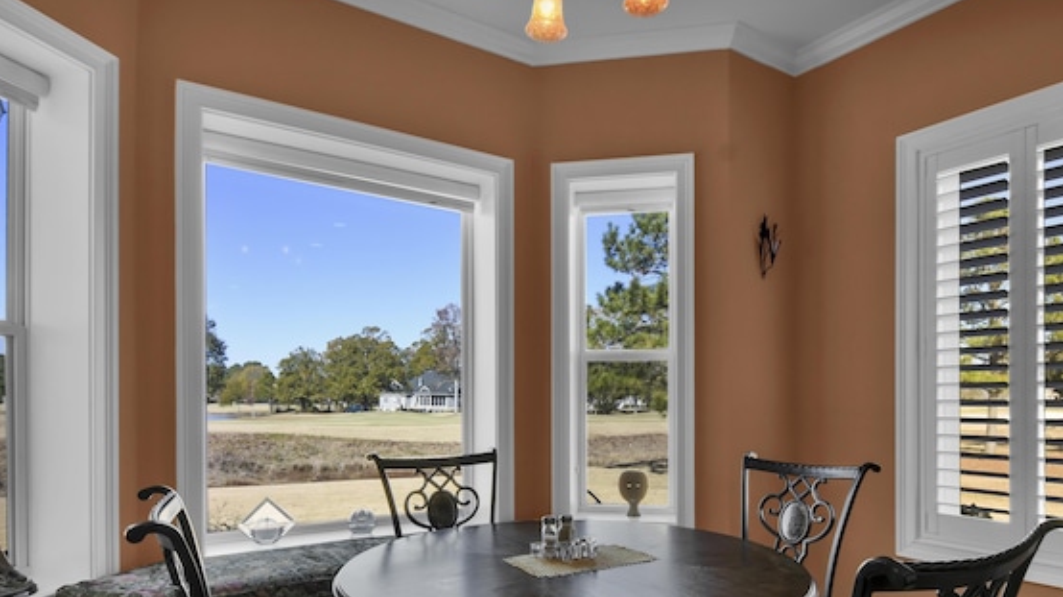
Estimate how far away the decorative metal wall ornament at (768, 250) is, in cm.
350.0
